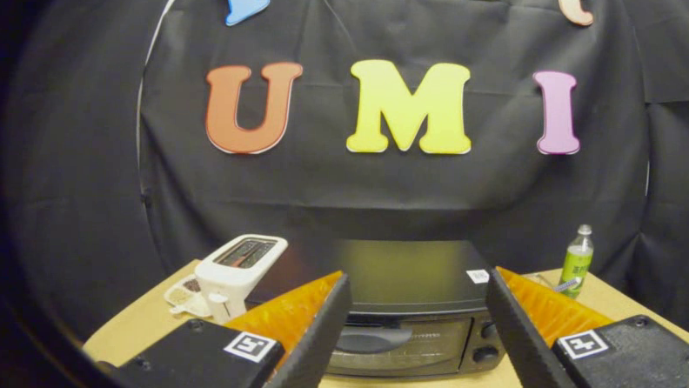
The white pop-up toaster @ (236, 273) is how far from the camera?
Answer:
Approximately 41.7 cm
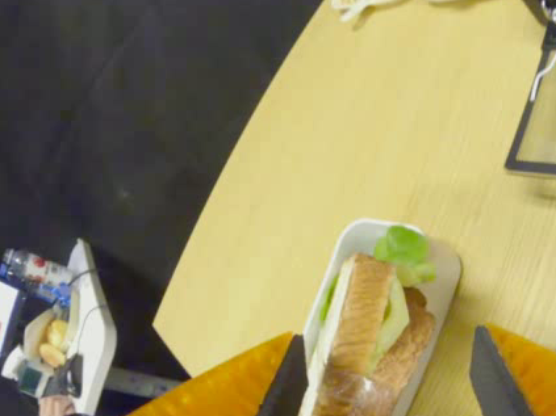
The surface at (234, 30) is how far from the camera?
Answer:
Approximately 84.1 cm
